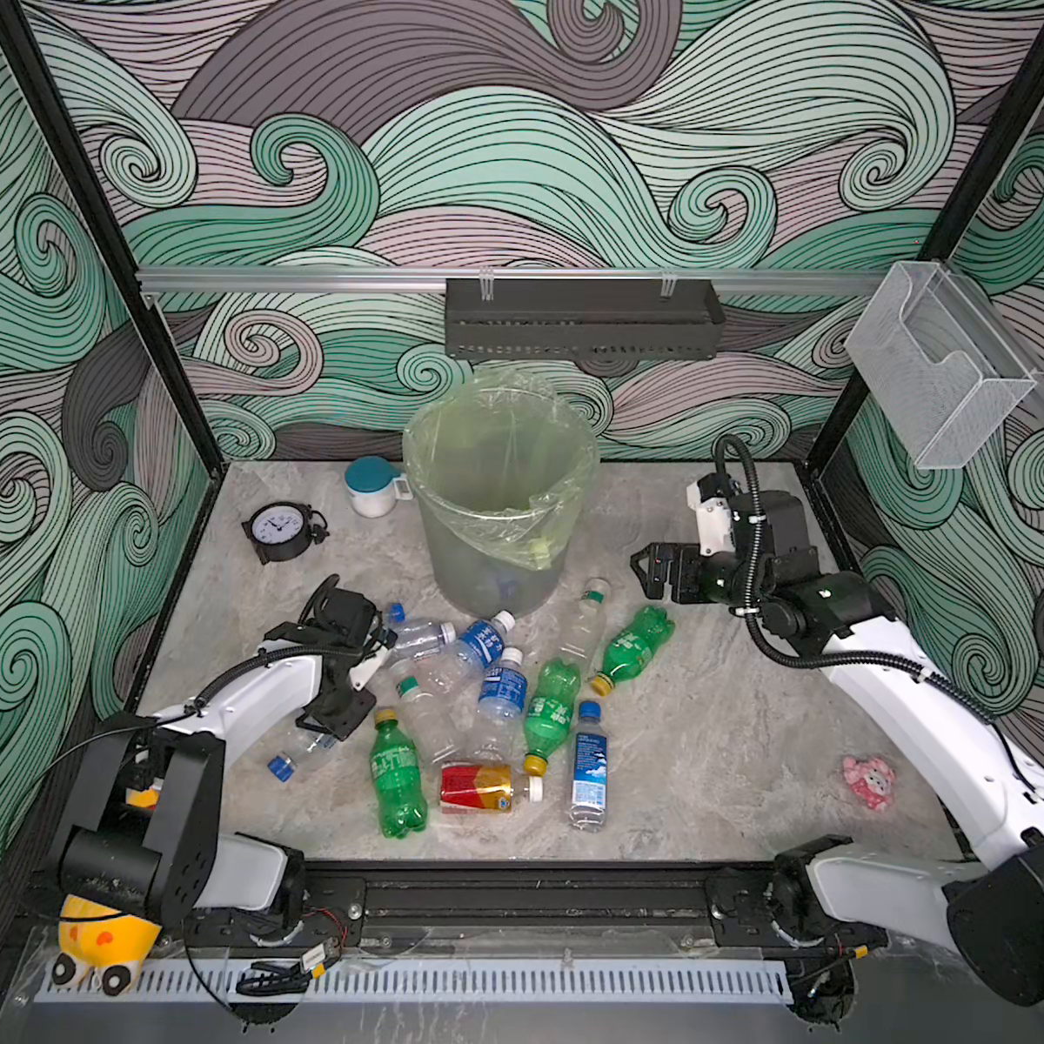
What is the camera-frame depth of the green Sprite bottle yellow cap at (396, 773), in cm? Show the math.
Opposite edges: (387, 710), (406, 836)
Real size ≈ 16.2 cm
Size in the image = √((406 − 387)² + (836 − 710)²) = 127 px
Focal length ≈ 630 px
Distance from the camera = focal length × real size ÷ size in the image = 630 × 16.2 ÷ 127 = 80.4 cm
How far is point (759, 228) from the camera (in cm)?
92.6
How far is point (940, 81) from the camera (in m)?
0.781
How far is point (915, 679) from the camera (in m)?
0.483
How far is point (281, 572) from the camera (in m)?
1.078
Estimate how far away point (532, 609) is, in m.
1.014
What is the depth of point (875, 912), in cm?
56.4
